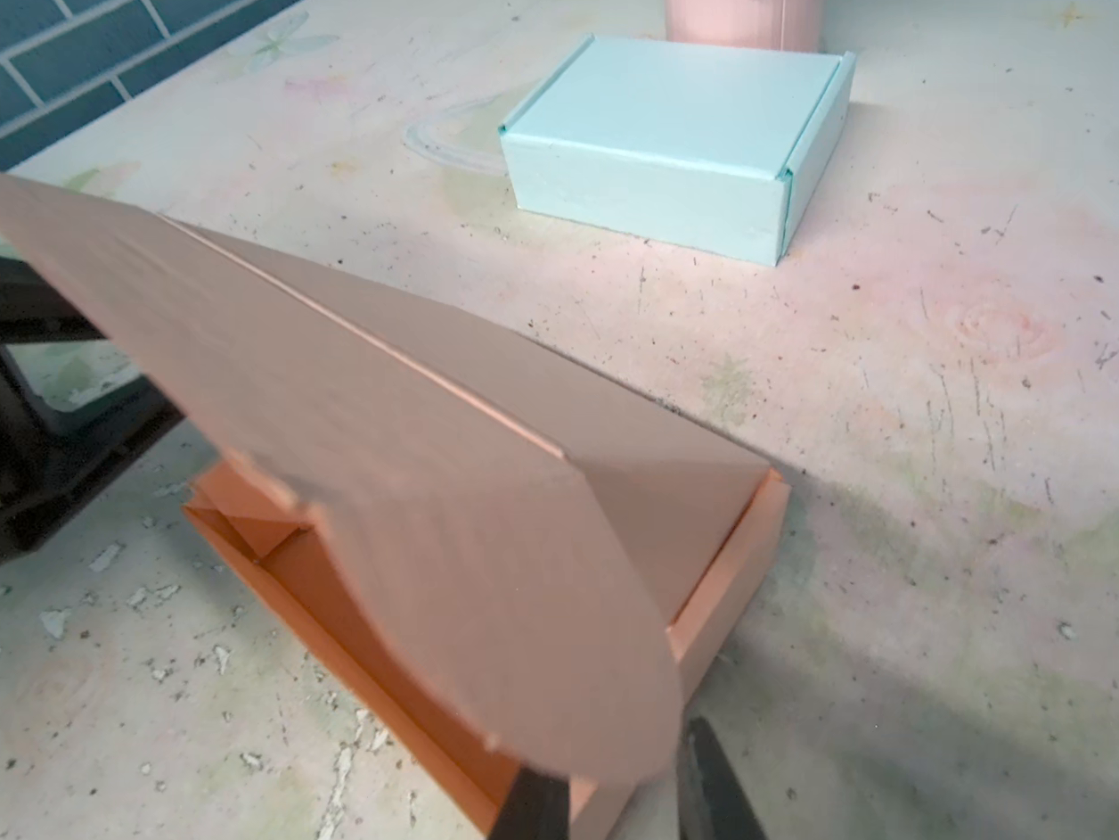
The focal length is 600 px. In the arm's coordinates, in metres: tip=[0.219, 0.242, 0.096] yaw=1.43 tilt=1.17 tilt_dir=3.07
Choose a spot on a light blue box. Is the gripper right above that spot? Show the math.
Light blue box: pixel (667, 141)
Spot straight below the gripper: (664, 830)
Gap right in the image ≈ 0.021 m
Gap up in the image ≈ 0.247 m
Image right, in the arm's axes = (cos(yaw), sin(yaw)) = (cos(1.43), sin(1.43)) = (0.140, 0.990)
Image up, in the arm's axes = (-sin(yaw), cos(yaw)) = (-0.990, 0.140)
Move = gap right × image right + gap up × image up = 0.021 × (0.140, 0.990) + 0.247 × (-0.990, 0.140) = (-0.242, 0.055) m
Target = tip + move = (0.219, 0.242) + (-0.242, 0.055) = (-0.023, 0.297) m
Distance to move = √((-0.242)² + 0.055²) = 0.248 m
Lined up (within 0.02 m)? 0.248 ≥ 0.02, so no
